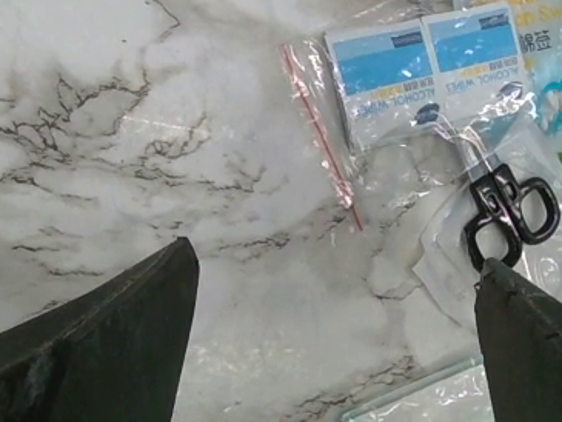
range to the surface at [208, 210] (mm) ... 239
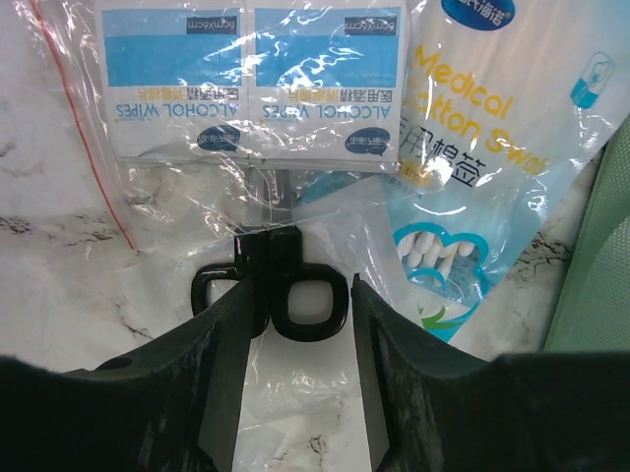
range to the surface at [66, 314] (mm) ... 162
